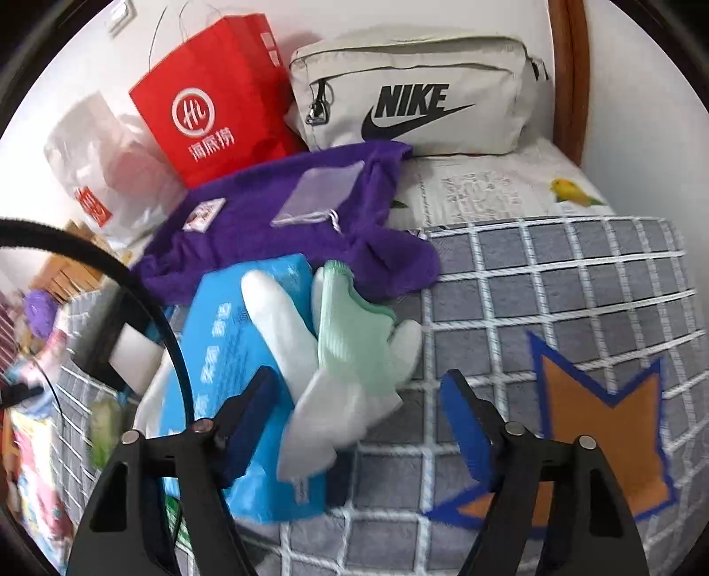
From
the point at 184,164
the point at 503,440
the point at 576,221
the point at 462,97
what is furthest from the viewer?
the point at 184,164

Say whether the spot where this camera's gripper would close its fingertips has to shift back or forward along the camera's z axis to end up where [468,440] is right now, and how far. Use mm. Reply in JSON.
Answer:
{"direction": "back", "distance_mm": 52}

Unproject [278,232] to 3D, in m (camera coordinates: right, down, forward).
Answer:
(-0.084, -0.071, 0.267)

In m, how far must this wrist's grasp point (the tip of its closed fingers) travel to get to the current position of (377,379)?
0.009

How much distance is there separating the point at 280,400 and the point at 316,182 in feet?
0.873

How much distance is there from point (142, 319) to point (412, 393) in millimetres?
302

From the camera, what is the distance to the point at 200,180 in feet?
1.266

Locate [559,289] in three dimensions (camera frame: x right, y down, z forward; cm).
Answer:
(14.5, -0.8, 16.0)

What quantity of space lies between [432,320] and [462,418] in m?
0.098

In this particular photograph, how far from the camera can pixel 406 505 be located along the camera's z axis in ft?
0.375

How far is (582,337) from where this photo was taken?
0.140 metres

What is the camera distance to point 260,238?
0.892ft

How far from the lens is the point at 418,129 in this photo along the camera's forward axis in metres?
0.275

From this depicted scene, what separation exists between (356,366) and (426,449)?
65 millimetres

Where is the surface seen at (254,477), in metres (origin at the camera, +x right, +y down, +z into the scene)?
(-0.045, 0.074, 0.092)

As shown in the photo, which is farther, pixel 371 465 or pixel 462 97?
pixel 462 97

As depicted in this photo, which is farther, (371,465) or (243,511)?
(371,465)

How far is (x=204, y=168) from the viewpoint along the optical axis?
14.31 inches

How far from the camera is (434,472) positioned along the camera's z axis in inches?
4.82

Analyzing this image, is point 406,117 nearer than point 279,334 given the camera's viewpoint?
No

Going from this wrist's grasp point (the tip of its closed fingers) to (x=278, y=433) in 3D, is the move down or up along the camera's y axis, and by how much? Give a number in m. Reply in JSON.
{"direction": "down", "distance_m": 0.021}

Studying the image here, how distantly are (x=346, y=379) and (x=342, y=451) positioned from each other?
2.26 inches

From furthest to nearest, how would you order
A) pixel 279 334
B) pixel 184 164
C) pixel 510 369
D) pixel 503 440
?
pixel 184 164, pixel 510 369, pixel 279 334, pixel 503 440

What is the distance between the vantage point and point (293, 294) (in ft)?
0.496

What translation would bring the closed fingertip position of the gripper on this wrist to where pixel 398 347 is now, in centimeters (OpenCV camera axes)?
(2.2, -0.9, 3.3)

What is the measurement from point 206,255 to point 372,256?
0.690ft

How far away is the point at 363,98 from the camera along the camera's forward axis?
0.849 ft
